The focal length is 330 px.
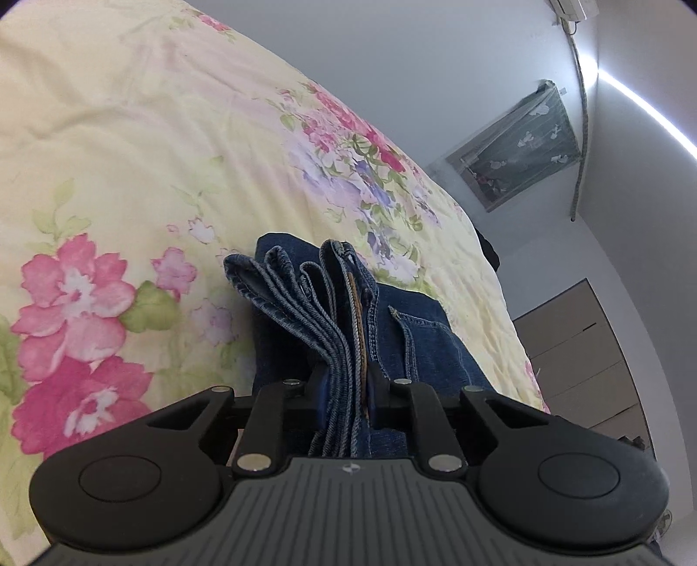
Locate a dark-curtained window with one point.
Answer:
(519,148)

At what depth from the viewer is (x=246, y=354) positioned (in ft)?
0.661

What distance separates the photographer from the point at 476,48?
1399mm

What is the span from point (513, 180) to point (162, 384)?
2880 millimetres

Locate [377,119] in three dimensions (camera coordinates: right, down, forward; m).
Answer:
(0.163, -1.023, 1.755)

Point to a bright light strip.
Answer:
(665, 123)

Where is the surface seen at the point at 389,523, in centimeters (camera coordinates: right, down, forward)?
(0.7, 4.0, 4.4)

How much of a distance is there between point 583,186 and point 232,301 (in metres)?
3.483

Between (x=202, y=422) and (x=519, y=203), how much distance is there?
3.140 meters

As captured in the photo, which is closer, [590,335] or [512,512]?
[512,512]

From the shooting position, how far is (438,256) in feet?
1.862

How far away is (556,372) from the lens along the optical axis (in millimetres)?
2501

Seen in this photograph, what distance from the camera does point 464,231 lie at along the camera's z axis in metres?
0.825

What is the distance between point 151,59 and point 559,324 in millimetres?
3360

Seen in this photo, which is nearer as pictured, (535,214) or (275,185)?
(275,185)

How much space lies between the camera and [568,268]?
2767 millimetres

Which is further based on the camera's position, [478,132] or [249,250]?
[478,132]

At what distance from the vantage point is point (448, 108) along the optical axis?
69.07 inches

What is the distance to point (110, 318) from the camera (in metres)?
0.138
